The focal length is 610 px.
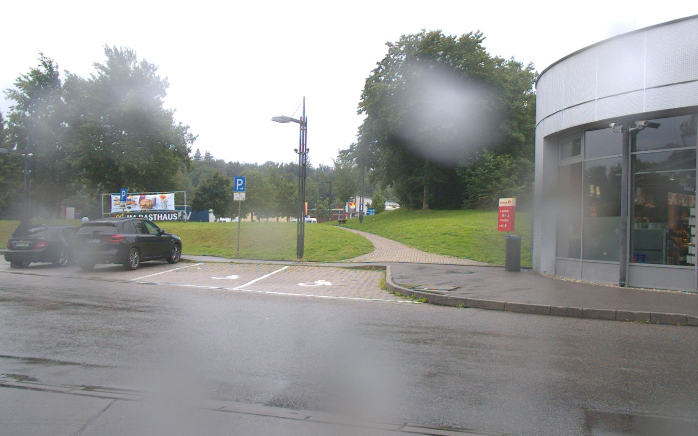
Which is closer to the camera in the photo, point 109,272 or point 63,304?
point 63,304

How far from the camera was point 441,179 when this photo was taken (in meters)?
45.5

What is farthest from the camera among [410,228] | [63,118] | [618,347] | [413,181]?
[63,118]

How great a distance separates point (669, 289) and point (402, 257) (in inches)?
408

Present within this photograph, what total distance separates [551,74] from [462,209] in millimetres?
26791

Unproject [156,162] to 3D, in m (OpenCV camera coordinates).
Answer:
(-15.98, -4.37, 51.09)

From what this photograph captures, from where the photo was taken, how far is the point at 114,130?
174 ft

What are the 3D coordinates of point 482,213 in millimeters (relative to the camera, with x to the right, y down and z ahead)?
(8425, -278, 38474)

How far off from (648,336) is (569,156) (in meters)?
9.29

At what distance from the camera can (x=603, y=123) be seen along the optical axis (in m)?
14.8

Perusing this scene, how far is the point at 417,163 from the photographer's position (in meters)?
49.1

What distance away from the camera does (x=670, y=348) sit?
7651mm

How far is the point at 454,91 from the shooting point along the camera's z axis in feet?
136

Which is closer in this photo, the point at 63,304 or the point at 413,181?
the point at 63,304

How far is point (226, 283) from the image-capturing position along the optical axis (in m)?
15.7

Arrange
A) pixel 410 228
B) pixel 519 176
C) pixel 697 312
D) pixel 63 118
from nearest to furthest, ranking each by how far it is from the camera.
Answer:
pixel 697 312 → pixel 410 228 → pixel 519 176 → pixel 63 118

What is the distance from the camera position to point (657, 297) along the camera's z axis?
1141 centimetres

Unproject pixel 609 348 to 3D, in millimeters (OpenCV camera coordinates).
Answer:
(3238, 1555, 7605)

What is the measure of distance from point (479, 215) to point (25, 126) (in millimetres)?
36891

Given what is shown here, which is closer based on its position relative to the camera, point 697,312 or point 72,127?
point 697,312

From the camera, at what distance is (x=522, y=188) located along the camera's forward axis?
41.7 metres

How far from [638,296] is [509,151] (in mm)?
32205

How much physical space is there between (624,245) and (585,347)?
6968mm
